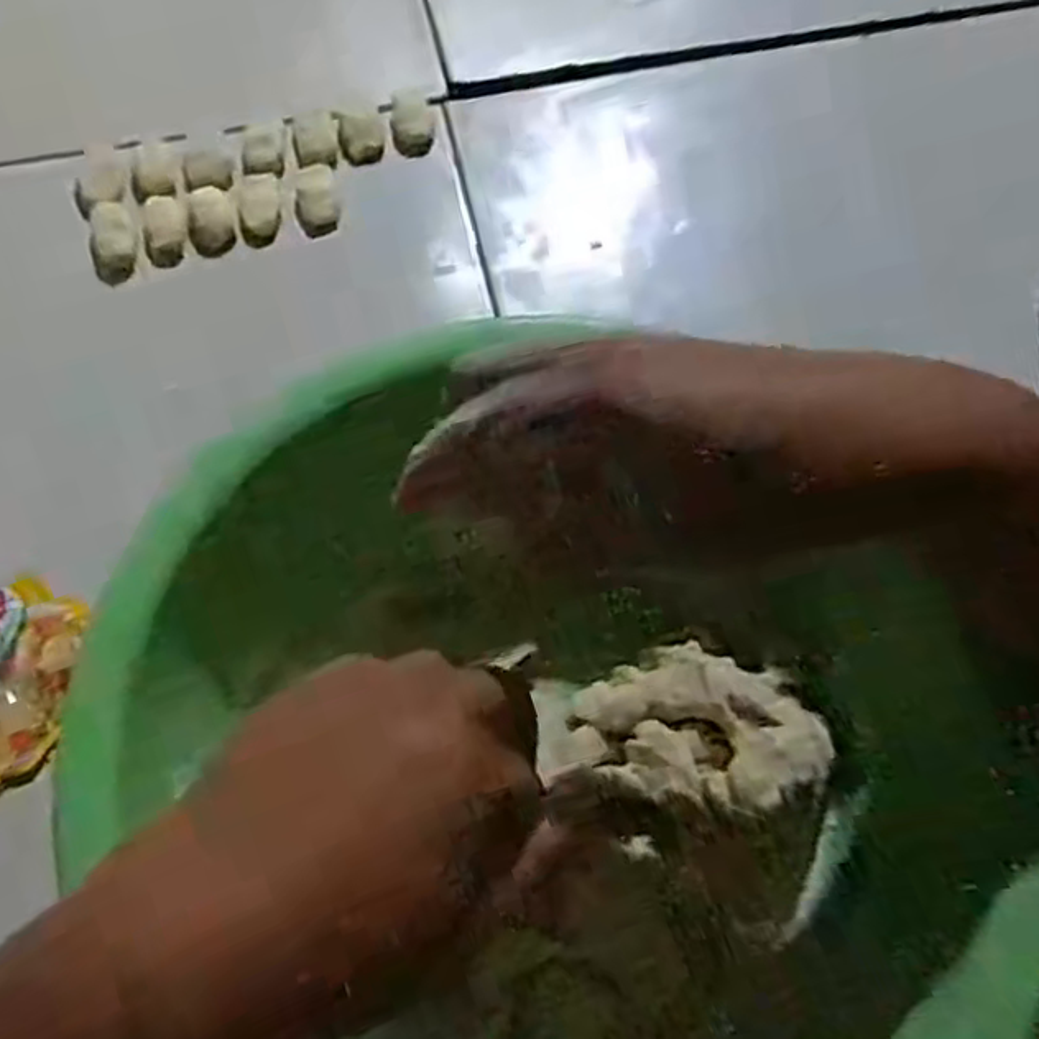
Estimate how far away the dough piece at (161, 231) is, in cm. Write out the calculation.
Endpoints: (162, 195), (167, 268)
Physical size: about 3.8 cm
Size in pixels = sqrt((167 - 162)^2 + (268 - 195)^2) = 73 px
Focal length: about 970 px
Distance from the camera = focal length * physical size / size in pixels = 970 * 3.8 / 73 = 50.5 cm
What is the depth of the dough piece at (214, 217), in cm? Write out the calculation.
Endpoints: (211, 186), (211, 257)
Physical size: about 3.8 cm
Size in pixels = 257 - 186 = 71 px
Distance from the camera = focal length * physical size / size in pixels = 970 * 3.8 / 71 = 51.9 cm
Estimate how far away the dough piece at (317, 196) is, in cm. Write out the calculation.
Endpoints: (309, 166), (325, 235)
Physical size: about 3.8 cm
Size in pixels = sqrt((325 - 309)^2 + (235 - 166)^2) = 71 px
Distance from the camera = focal length * physical size / size in pixels = 970 * 3.8 / 71 = 51.9 cm
